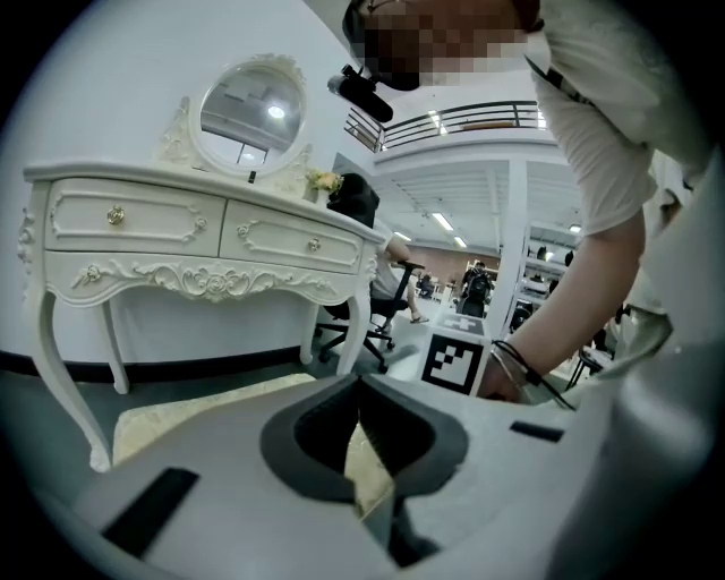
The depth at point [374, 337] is 1.29 m.
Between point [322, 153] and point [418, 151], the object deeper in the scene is point [418, 151].
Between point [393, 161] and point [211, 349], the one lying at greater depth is point [393, 161].
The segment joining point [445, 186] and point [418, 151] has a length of 1.06 m.
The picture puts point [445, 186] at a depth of 2.97 m.
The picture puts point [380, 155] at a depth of 2.73 m.
